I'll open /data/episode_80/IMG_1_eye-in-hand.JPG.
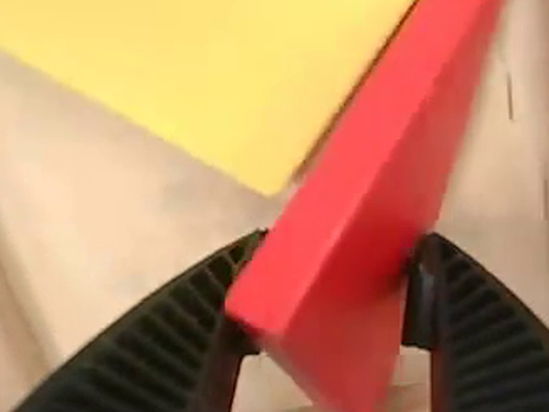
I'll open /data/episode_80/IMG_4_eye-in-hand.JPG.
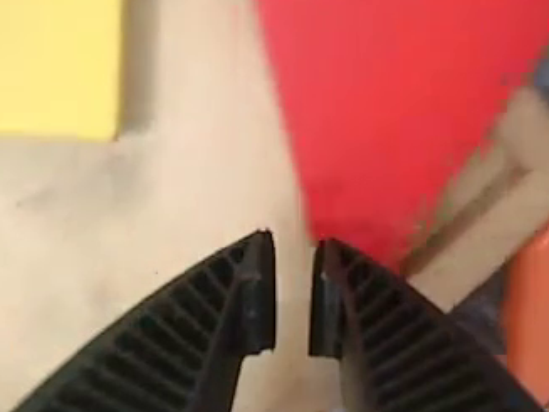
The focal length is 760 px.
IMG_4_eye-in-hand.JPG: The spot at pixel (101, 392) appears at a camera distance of 9 centimetres.
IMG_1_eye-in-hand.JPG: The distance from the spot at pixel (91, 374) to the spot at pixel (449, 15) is 7 centimetres.
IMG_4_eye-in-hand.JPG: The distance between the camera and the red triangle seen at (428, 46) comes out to 13 centimetres.
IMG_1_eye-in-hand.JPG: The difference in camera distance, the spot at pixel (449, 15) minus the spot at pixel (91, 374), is 2 centimetres.
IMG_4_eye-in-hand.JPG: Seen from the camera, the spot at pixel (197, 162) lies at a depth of 14 centimetres.
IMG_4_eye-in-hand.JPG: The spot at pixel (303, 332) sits 14 centimetres from the camera.
